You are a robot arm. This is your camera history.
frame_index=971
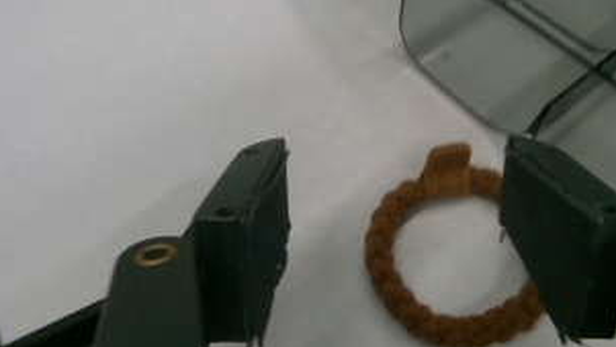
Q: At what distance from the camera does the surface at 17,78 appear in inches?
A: 6.4 inches, roughly.
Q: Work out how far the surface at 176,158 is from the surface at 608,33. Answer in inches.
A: It comes to 6.7 inches.
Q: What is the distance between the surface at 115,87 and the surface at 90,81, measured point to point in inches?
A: About 0.4 inches.
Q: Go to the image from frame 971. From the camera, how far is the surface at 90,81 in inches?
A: 6.3 inches or so.
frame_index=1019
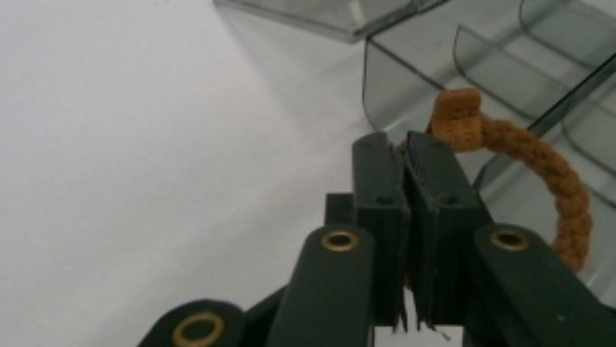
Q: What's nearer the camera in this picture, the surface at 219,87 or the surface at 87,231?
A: the surface at 87,231
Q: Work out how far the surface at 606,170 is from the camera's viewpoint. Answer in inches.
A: I'd say 6.8 inches.
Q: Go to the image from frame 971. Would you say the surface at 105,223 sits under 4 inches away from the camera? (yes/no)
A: no
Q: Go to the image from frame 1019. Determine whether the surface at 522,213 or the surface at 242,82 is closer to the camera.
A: The surface at 522,213, by the look of it.
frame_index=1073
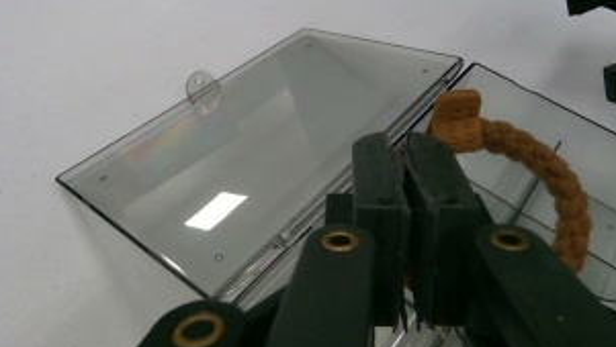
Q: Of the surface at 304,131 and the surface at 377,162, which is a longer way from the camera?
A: It would be the surface at 304,131.
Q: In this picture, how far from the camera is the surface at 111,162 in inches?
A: Around 9.3 inches.
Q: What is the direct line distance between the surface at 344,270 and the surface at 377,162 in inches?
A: Estimated: 1.3 inches.
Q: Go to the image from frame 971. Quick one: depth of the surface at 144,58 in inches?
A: 6.5 inches.
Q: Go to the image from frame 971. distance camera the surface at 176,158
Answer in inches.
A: It's 5.6 inches away.
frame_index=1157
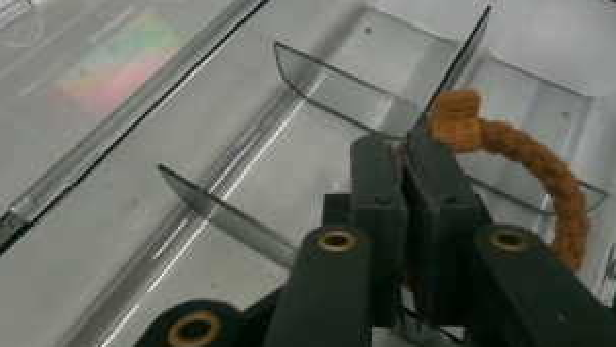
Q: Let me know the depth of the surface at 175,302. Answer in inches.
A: 5.5 inches from the camera.
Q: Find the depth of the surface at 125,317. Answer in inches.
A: Looks like 5.5 inches.
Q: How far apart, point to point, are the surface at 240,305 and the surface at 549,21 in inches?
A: Straight line: 5.7 inches.
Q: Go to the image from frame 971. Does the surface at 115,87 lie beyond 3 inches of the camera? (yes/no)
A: yes
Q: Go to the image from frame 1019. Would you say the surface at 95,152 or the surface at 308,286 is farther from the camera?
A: The surface at 95,152 is farther.
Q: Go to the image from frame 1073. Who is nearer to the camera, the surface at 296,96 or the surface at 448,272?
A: The surface at 448,272.
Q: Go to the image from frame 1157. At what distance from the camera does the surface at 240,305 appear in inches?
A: Depth: 5.5 inches.
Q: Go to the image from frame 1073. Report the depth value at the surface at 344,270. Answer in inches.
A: 2.5 inches.
